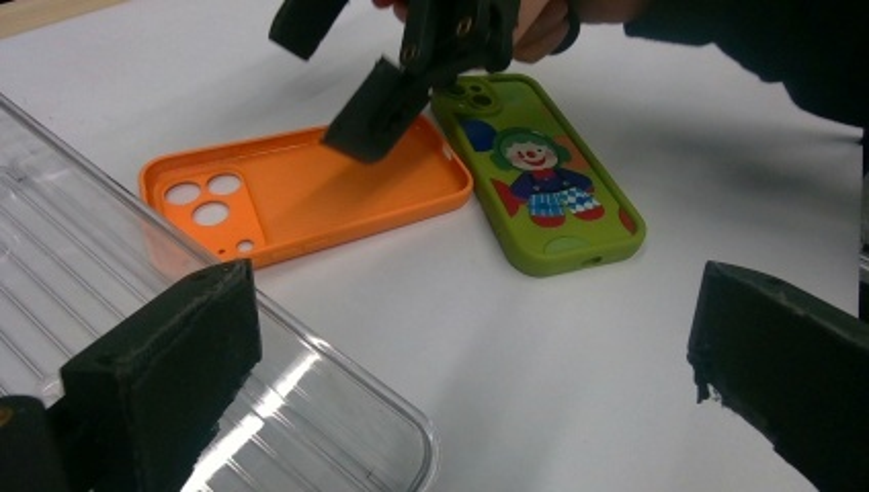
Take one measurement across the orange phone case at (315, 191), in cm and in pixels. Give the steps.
True span ≈ 14.9 cm
Opposite edges: (168, 219), (462, 165)
Apparent span = √((462 - 168)² + (219 - 165)²) = 299 px
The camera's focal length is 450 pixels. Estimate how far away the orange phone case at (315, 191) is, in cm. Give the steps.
Distance = focal length · true span / apparent span = 450 · 14.9 / 299 = 22.4 cm
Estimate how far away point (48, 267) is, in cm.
18.6
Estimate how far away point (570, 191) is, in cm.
23.9
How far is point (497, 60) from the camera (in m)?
0.165
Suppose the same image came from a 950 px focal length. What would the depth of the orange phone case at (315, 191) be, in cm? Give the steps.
Distance = focal length · true span / apparent span = 950 · 14.9 / 299 = 47.3 cm
